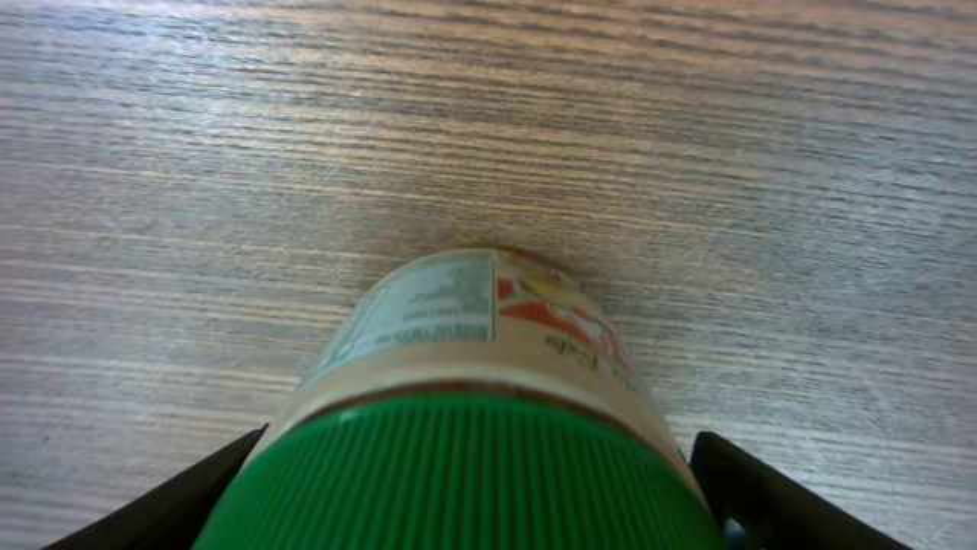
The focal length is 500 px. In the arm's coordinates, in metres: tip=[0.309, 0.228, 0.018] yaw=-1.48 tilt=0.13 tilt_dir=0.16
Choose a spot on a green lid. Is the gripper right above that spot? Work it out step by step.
Green lid: pixel (460, 471)
Going straight down, the gripper lands at: (484, 379)
Error right in the image ≈ -0.002 m
Error up in the image ≈ 0.025 m, ignoring height (the point only appears below the landing spot because of the viewpoint)
Image right, in the arm's axes = (cos(yaw), sin(yaw)) = (cos(-1.48), sin(-1.48)) = (0.091, -0.996)
Image up, in the arm's axes = (-sin(yaw), cos(yaw)) = (0.996, 0.091)
Move = error right × image right + error up × image up = -0.002 × (0.091, -0.996) + 0.025 × (0.996, 0.091) = (0.025, 0.004) m
Goal = tip + move = (0.309, 0.228) + (0.025, 0.004) = (0.334, 0.232) m
Distance to move = √(0.025² + 0.004²) = 0.025 m
Lined up (within 0.02 m)? 0.025 ≥ 0.02, so no
